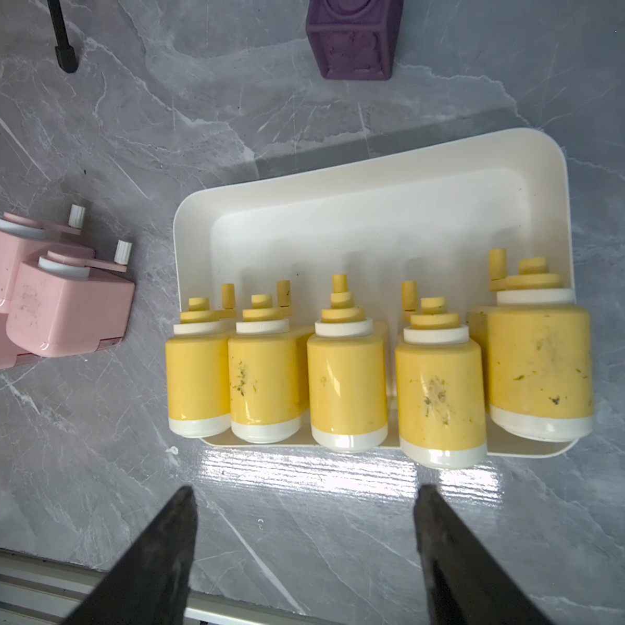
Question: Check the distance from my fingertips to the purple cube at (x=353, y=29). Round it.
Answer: About 10 inches

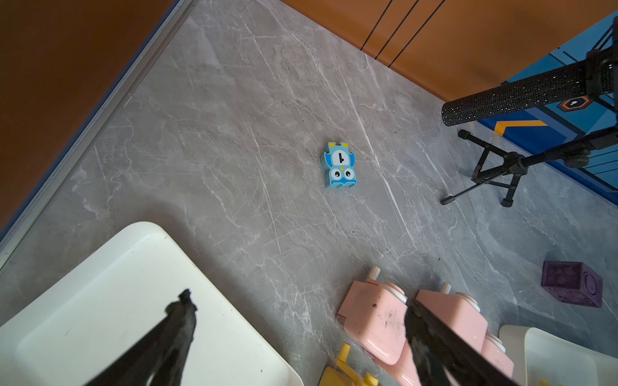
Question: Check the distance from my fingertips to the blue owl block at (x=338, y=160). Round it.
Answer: About 11 inches

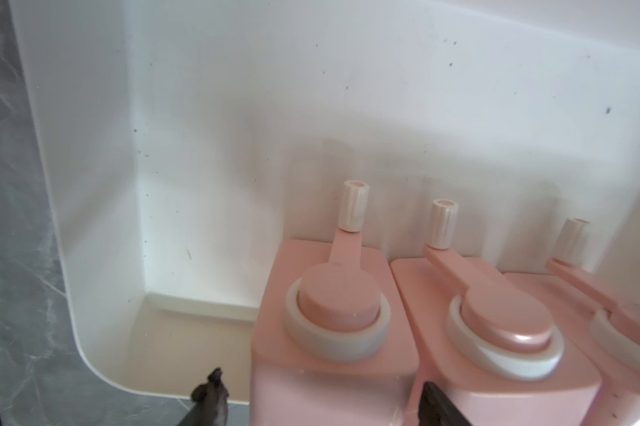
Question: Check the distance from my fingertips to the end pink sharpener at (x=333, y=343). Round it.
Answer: About 1 inch

